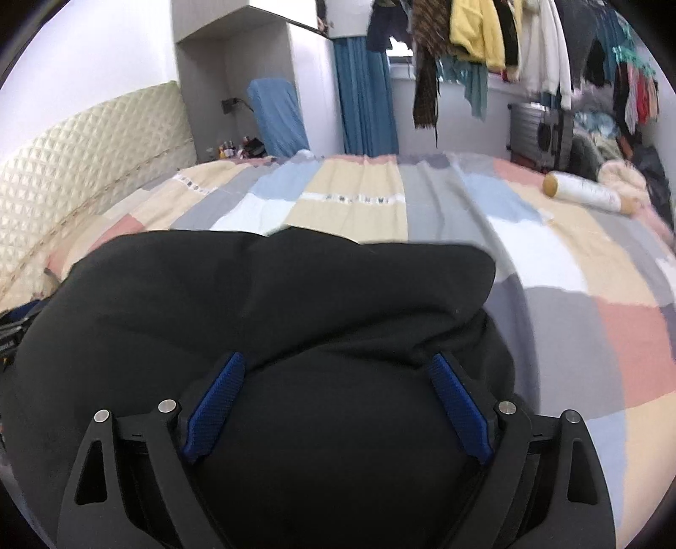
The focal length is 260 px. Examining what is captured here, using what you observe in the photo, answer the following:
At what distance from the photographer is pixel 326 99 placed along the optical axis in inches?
54.88

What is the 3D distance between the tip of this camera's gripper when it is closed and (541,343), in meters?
0.210

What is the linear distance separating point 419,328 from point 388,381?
1.17 inches

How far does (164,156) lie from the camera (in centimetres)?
82.6

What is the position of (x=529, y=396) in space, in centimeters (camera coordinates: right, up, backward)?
(15.5, -9.3, -14.9)

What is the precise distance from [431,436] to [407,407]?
1.6 centimetres

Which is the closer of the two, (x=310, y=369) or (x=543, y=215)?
(x=310, y=369)

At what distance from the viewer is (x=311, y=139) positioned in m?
1.312

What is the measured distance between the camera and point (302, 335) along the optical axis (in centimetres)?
10.9

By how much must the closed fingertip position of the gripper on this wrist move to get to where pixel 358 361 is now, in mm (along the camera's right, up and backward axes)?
(8, 2, 23)

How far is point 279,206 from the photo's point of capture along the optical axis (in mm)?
525

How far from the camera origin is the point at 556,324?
0.670 feet

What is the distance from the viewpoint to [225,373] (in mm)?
83

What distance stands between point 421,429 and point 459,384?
20 millimetres

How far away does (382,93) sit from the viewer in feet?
4.958

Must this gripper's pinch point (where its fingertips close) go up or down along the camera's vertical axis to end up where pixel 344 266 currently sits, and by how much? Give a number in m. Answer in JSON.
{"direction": "up", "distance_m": 0.043}

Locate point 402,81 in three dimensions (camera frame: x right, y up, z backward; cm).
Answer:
(50.2, 148.6, -146.6)

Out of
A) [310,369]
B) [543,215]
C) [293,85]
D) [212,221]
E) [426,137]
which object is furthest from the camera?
[426,137]

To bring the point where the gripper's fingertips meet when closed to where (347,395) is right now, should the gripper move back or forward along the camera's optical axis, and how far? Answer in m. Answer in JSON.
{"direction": "back", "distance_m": 0.040}

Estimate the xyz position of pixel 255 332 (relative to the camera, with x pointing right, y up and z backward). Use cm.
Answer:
(-3.6, -2.3, -11.2)

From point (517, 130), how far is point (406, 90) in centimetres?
88.2

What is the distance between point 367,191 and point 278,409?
50.3 centimetres

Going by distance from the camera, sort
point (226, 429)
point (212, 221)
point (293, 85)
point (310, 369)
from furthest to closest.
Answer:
point (293, 85)
point (212, 221)
point (310, 369)
point (226, 429)

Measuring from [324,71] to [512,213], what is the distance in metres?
1.569

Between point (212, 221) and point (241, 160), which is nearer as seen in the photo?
point (212, 221)

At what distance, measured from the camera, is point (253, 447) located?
6.6 centimetres
